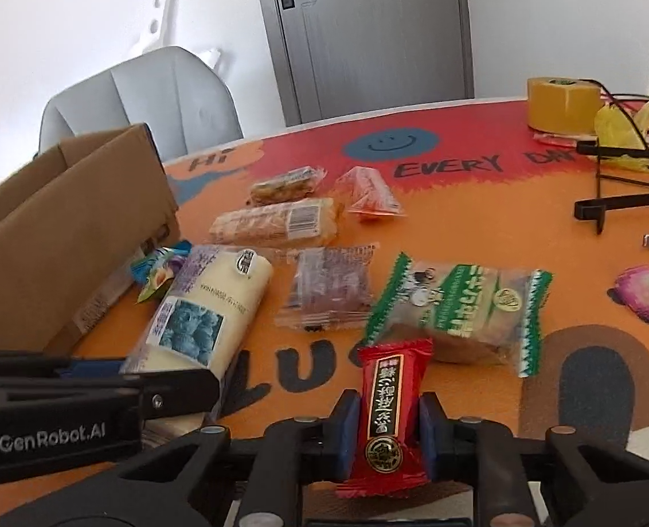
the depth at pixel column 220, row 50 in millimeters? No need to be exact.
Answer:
The range from the camera to pixel column 220, row 50 is 1680 mm.
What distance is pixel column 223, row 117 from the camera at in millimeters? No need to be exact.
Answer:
In camera coordinates, pixel column 223, row 117 has a depth of 909 mm.
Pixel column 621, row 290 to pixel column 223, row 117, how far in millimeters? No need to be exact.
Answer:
As the crow flies, pixel column 621, row 290 to pixel column 223, row 117 is 889 mm.
